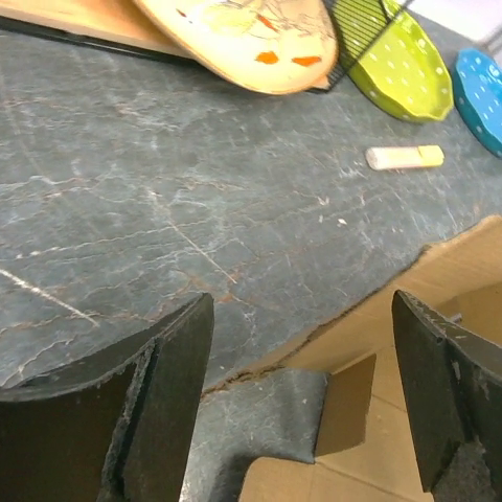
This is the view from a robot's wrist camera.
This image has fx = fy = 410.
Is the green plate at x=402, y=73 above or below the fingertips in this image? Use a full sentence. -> In the image, the green plate at x=402, y=73 is above the fingertips.
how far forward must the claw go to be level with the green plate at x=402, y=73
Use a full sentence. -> In the pointing direction, the distance still to close between the jaws and the green plate is 0.406 m.
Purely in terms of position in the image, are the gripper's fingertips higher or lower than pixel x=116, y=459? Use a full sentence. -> In the image, the gripper's fingertips appear higher than pixel x=116, y=459.
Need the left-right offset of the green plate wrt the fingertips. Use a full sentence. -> The sideways correction needed to align the end effector with the green plate is 0.119 m right.
